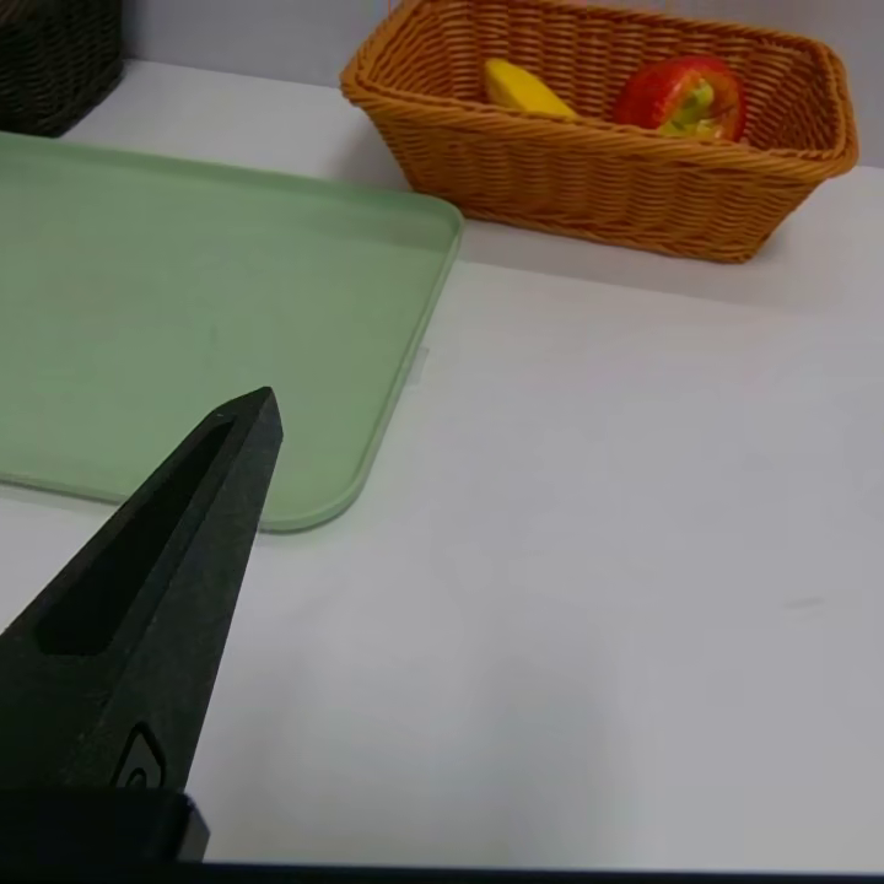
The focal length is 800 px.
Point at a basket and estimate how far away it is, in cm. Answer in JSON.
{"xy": [620, 186], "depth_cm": 46.2}
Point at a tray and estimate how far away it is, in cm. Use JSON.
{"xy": [20, 296], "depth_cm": 43.5}
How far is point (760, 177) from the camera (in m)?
0.42
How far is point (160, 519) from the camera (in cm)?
9.1
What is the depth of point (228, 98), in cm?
61.4
